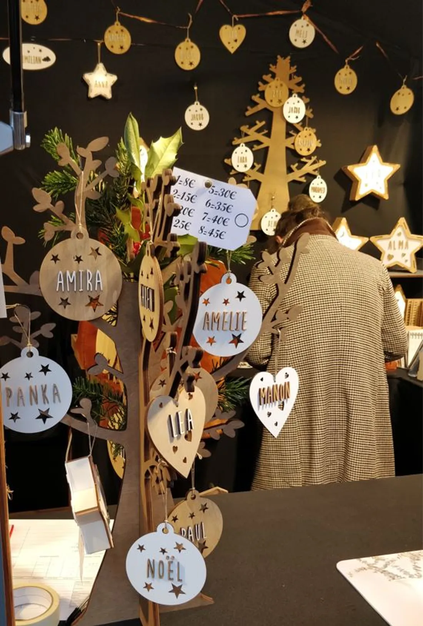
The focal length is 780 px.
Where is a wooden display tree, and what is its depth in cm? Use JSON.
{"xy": [276, 140], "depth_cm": 238.2}
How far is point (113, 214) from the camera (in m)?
0.943
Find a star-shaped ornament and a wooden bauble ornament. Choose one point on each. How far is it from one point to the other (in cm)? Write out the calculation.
Star-shaped ornament: pixel (370, 175), depth ≈ 248.1 cm
Wooden bauble ornament: pixel (150, 294), depth ≈ 84.9 cm
Gap across the image ≈ 70.6 cm
Depth gap = 248.1 - 84.9 = 163.2 cm
Total distance = √(gap across the image² + depth gap²) = √(70.6² + 163.2²) = 177.8 cm
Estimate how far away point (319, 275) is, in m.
1.618
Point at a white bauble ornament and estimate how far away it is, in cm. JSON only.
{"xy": [227, 318], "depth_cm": 89.0}
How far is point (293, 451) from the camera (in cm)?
167.2
